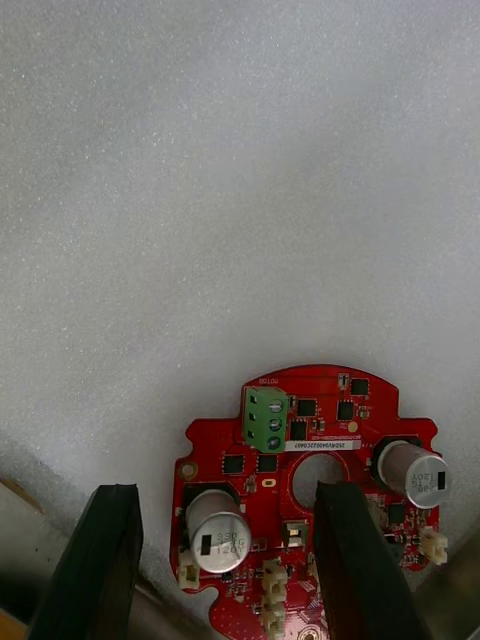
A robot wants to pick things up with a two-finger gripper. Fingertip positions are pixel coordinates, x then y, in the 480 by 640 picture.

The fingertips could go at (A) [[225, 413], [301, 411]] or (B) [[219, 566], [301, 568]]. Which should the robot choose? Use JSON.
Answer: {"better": "A", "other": "misses"}

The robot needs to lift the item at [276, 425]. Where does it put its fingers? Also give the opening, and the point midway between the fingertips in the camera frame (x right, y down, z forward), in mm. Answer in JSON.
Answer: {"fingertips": [[209, 408], [312, 420]], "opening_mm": 33, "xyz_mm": [10, 32, 118]}

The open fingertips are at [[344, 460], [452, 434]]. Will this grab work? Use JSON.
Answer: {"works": true}

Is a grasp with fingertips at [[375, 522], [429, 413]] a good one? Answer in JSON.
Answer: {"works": true}

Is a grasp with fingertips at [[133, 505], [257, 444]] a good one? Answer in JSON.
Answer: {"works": false, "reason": "slips"}

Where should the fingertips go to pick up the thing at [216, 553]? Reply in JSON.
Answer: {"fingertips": [[146, 545], [273, 492]]}

